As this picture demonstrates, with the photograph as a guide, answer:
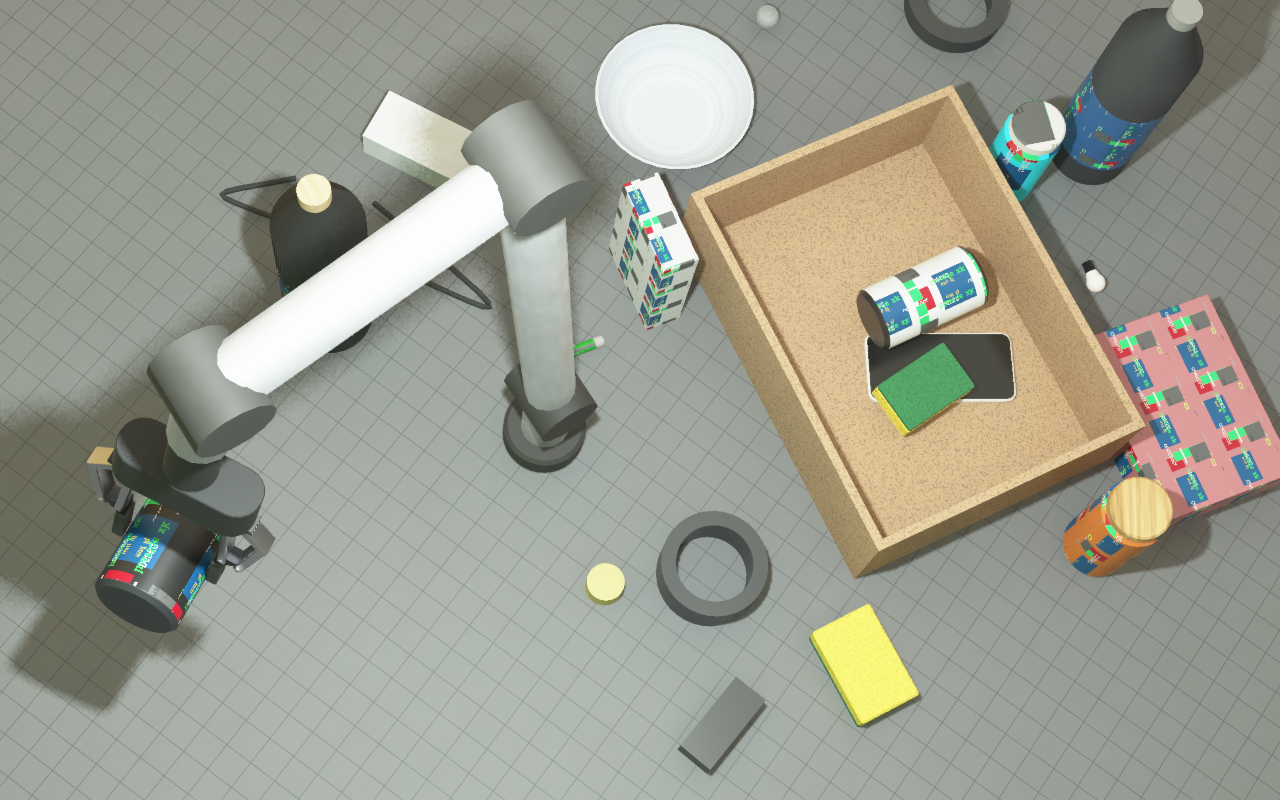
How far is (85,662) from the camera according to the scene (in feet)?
6.519

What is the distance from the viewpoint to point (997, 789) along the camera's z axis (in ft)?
6.677

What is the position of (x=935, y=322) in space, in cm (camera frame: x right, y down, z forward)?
(30.0, -7.9, 211.8)

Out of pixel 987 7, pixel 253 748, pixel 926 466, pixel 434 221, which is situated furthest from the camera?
pixel 987 7

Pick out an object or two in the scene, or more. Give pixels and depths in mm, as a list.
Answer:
- block (416,140): 2141 mm
- cylinder (604,584): 2036 mm

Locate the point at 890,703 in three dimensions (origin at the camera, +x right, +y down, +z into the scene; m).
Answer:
(0.243, 0.294, 2.024)

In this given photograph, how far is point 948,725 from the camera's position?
6.725 ft

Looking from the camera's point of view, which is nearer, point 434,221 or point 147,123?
point 434,221

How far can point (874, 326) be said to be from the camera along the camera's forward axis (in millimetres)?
2119

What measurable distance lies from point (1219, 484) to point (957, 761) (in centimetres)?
38.6

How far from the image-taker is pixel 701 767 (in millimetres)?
2005

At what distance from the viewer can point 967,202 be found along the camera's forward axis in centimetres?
219.2

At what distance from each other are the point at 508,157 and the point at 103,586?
534mm

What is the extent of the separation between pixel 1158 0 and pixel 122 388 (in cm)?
120.1

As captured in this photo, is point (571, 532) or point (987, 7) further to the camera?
point (987, 7)

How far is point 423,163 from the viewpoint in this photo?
2.134m

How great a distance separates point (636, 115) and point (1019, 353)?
1.557 ft

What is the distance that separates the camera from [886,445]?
83.82 inches
